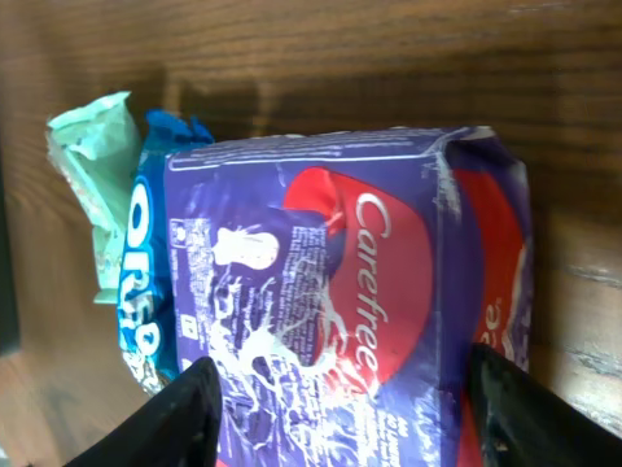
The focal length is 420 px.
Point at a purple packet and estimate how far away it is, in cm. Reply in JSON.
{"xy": [351, 234], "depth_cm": 9.6}
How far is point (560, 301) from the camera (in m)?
0.12
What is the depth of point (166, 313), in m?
0.20
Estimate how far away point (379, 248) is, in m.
0.09
